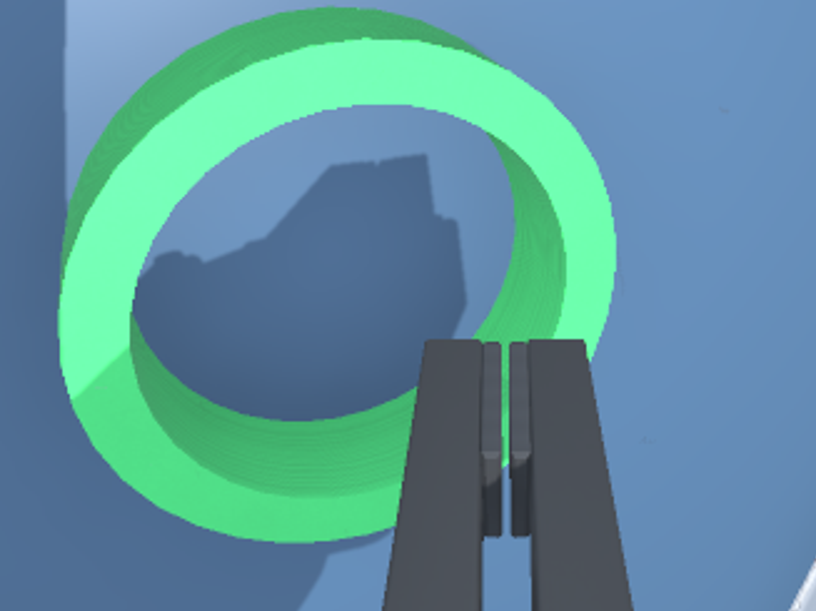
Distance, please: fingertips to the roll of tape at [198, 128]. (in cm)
about 6.0 centimetres

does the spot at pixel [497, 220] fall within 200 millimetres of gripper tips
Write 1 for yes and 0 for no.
1

